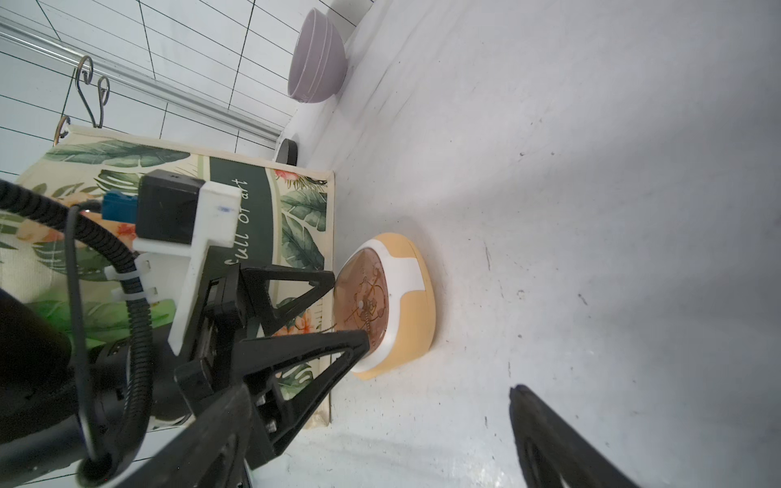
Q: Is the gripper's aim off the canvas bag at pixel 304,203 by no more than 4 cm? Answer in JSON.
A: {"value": false}
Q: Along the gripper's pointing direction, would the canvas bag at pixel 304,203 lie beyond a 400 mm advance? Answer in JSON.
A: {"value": false}
